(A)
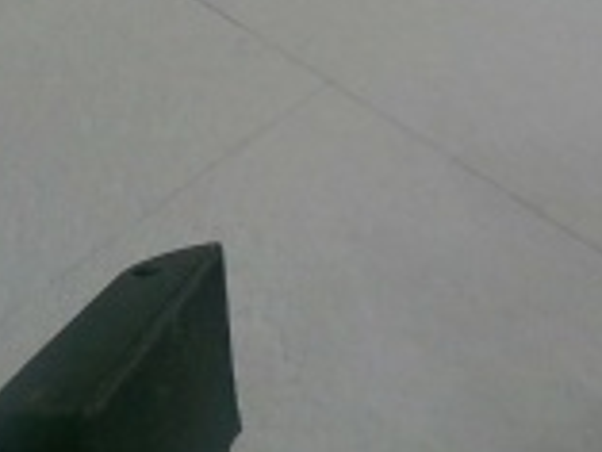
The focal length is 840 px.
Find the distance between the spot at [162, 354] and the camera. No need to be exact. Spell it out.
Eight centimetres

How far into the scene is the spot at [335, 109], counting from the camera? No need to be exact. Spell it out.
Eighteen centimetres

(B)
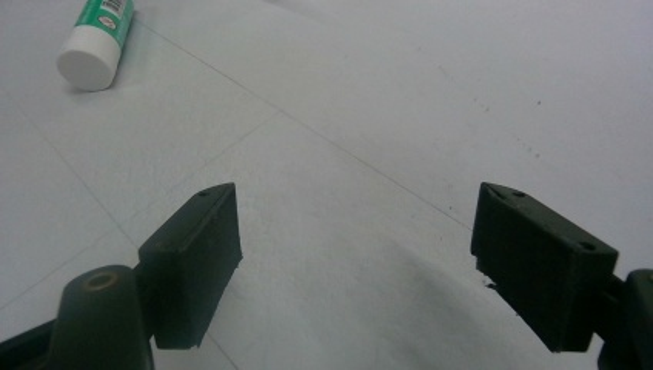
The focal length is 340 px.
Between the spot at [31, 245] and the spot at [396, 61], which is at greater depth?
The spot at [396, 61]

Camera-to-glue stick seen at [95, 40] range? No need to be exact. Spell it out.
Eighteen centimetres

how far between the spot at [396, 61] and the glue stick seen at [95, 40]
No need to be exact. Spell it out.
Seventeen centimetres

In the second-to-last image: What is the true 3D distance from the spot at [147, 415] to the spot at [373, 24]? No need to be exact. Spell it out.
Fourteen centimetres

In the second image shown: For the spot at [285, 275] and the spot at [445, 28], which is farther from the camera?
The spot at [445, 28]

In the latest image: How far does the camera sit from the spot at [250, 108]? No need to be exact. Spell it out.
Eighteen centimetres

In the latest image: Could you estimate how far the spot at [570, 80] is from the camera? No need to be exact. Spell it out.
Nineteen centimetres

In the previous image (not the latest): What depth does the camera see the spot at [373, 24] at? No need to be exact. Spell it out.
Nineteen centimetres

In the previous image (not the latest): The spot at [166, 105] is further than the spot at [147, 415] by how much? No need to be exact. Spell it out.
Eleven centimetres

